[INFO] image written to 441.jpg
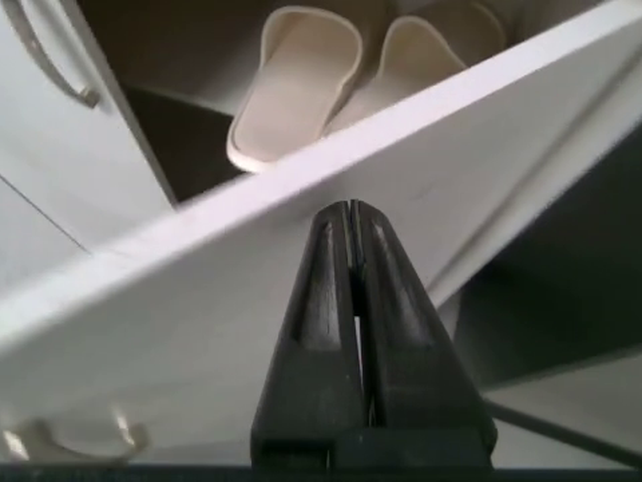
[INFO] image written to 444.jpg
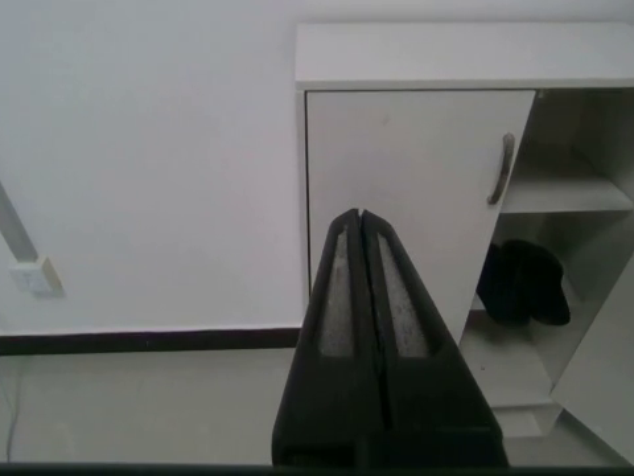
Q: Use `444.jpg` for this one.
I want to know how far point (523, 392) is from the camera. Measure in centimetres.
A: about 82.9 cm
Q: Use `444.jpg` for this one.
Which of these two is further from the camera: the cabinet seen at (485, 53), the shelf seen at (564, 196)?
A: the shelf
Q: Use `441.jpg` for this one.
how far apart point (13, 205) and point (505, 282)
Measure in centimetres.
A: about 101.6 cm
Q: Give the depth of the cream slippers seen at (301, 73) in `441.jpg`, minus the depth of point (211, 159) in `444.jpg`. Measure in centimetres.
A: -39.4 cm
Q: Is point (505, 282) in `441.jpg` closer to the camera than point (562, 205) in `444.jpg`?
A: no
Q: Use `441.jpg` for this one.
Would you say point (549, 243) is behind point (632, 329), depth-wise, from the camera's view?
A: yes
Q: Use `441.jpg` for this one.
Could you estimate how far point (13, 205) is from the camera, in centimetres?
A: about 93.8 cm
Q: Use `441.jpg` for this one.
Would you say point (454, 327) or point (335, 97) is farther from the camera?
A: point (454, 327)
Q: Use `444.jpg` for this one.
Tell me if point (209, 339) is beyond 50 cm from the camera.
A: yes
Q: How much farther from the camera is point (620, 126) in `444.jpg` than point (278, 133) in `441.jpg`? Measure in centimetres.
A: 29.4 cm
